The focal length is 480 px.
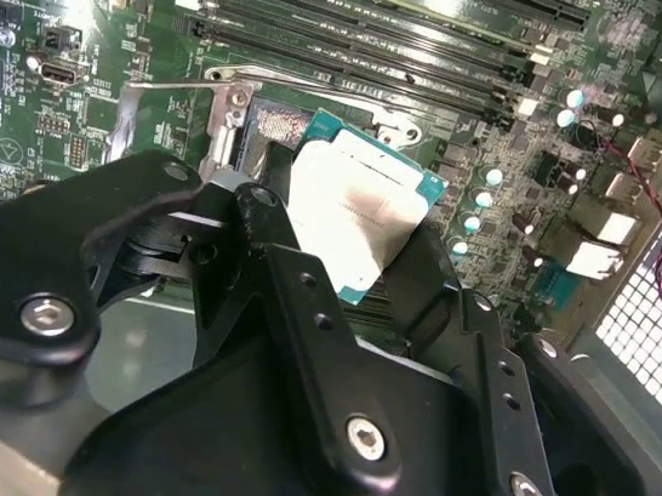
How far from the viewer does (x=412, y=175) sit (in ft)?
0.47

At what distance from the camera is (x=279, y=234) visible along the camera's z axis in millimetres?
105

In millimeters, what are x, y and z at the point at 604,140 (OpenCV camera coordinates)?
(125, -50, 221)

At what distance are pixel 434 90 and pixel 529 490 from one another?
183 millimetres

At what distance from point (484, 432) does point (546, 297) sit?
0.22 meters

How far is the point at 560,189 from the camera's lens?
245mm

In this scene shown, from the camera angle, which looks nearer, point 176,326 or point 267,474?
point 267,474

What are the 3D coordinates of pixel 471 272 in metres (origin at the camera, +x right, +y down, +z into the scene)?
(0.078, 0.013, 0.271)

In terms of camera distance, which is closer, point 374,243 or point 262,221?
point 262,221

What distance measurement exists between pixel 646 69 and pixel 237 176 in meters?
0.21

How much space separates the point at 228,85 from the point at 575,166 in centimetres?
17.0

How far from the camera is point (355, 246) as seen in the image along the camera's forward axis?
0.15 meters

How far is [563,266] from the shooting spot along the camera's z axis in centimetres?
24.5

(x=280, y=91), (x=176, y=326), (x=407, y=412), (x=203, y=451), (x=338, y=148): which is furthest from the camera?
(x=176, y=326)

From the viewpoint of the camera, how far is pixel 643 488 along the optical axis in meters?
0.09

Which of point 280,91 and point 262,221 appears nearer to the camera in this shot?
point 262,221

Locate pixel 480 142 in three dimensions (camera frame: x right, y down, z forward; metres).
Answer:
(0.073, -0.052, 0.235)

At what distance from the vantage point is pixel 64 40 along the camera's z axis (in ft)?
0.63

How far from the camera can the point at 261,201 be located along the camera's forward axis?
0.12 m

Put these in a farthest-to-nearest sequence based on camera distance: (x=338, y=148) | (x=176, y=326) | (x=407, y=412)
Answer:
1. (x=176, y=326)
2. (x=338, y=148)
3. (x=407, y=412)

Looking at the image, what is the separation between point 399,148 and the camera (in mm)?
233

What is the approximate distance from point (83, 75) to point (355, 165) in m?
0.14

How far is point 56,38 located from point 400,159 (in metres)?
0.15
